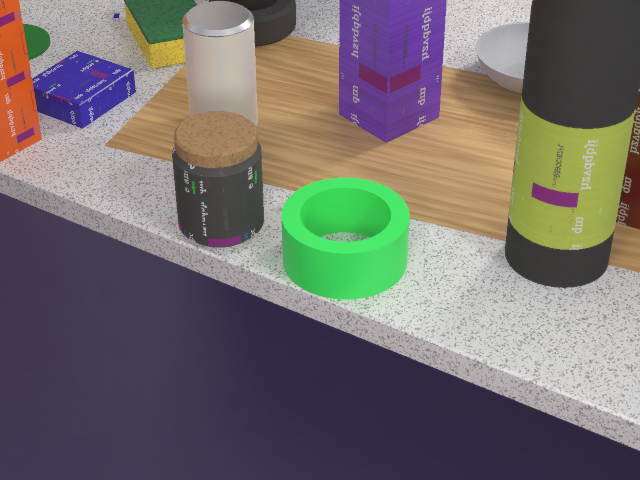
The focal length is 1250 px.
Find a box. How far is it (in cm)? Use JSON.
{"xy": [82, 88], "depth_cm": 124.2}
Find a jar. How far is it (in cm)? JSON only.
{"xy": [218, 179], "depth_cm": 103.2}
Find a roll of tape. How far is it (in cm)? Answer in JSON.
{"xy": [345, 260], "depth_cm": 100.2}
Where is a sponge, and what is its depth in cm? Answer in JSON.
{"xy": [158, 29], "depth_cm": 132.1}
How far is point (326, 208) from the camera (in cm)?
107.9
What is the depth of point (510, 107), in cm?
126.1
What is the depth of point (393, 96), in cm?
118.3
